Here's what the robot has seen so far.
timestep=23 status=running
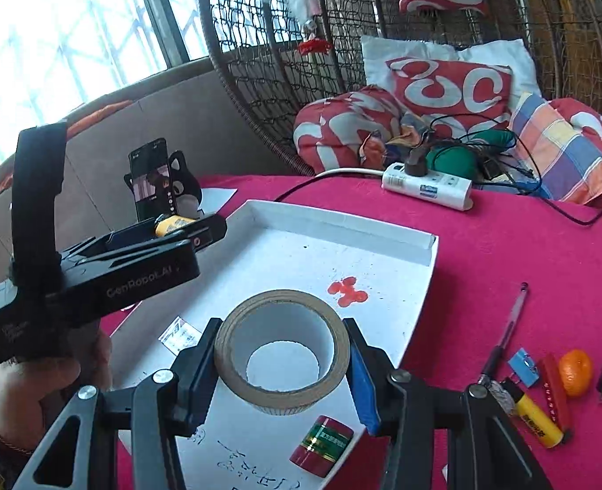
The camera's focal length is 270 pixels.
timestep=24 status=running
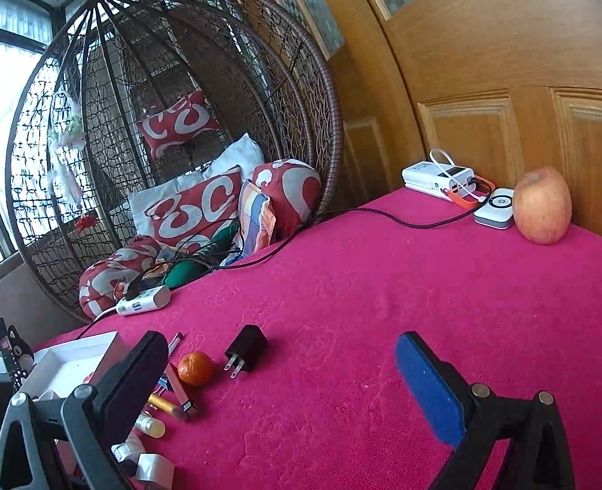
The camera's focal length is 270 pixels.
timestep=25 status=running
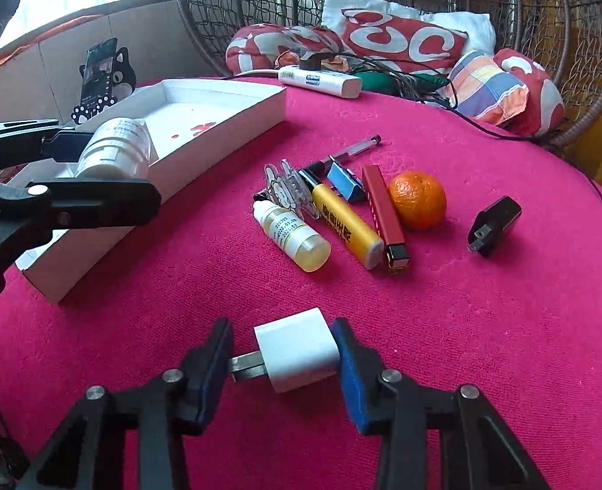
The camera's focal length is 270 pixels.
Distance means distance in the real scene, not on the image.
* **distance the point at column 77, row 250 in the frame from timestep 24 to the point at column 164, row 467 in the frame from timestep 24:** 83 centimetres.
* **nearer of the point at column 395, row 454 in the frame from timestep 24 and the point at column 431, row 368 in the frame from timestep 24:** The point at column 431, row 368 in the frame from timestep 24.
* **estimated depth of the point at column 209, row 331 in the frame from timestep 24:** 34 centimetres.
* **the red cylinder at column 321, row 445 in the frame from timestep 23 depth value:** 14 centimetres.
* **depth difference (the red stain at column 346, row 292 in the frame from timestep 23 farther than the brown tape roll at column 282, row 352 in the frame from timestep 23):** 3 centimetres.
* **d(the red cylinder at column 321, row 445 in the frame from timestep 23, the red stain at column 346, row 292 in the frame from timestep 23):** 15 centimetres.
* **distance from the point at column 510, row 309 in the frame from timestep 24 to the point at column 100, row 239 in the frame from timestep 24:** 109 centimetres.
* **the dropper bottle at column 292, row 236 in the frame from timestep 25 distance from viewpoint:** 14 centimetres.
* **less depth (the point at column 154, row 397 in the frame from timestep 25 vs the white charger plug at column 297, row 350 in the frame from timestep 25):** The point at column 154, row 397 in the frame from timestep 25.
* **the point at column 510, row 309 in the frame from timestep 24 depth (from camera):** 18 centimetres.
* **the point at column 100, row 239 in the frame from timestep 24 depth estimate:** 79 centimetres.
